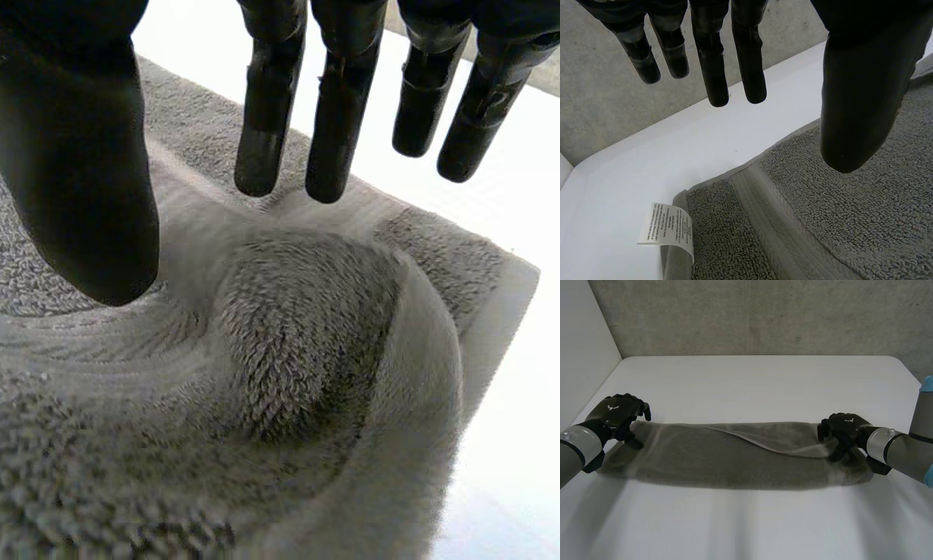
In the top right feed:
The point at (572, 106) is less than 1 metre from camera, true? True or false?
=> true
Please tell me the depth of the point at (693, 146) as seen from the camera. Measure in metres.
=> 0.411 metres
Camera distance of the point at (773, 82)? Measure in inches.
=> 22.7 inches
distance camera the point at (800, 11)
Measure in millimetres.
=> 710 millimetres
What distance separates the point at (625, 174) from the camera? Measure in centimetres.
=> 41.4 centimetres
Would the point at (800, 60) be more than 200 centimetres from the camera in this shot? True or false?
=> false
